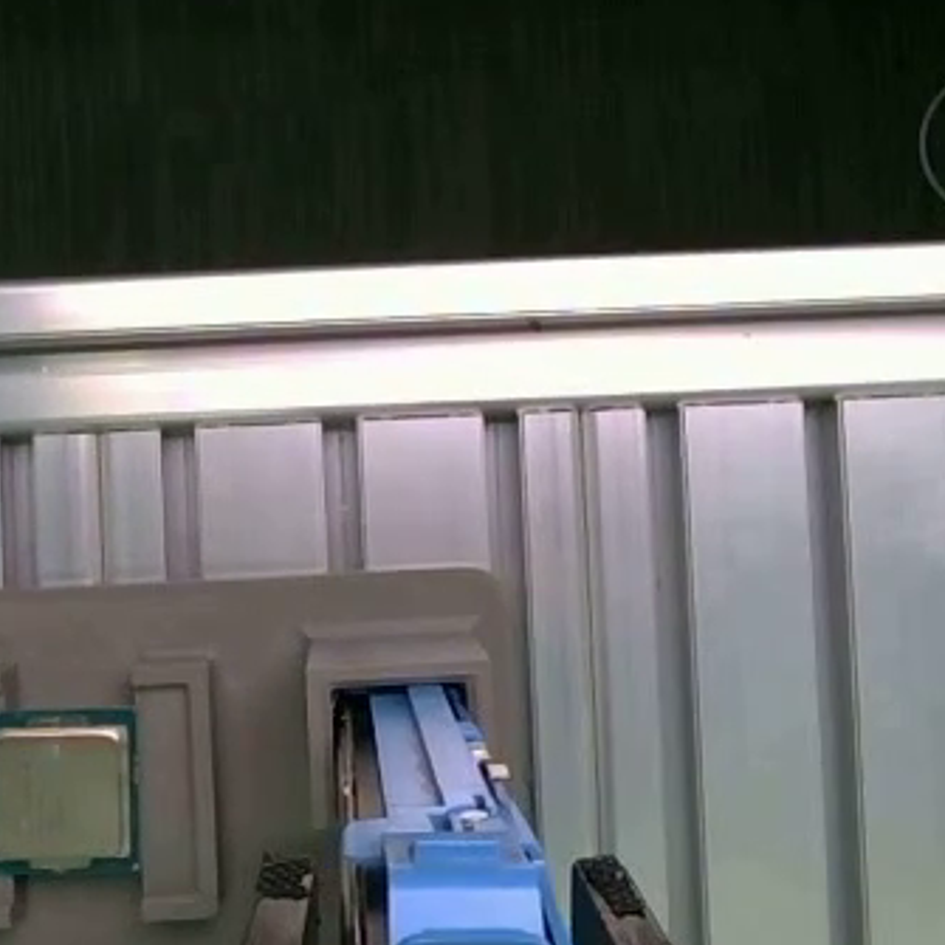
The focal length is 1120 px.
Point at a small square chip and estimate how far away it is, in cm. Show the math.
Position in the image: (57, 771)
Edge pixels: (54, 713), (58, 873)
Size in pixels = sqrt((58 - 54)^2 + (873 - 713)^2) = 160 px
Actual size: about 3.6 cm
Depth = focal length * actual size / size in pixels = 1120 * 3.6 / 160 = 25.2 cm
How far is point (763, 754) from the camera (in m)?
0.274
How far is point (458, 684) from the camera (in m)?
0.231
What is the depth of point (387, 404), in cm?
27.4
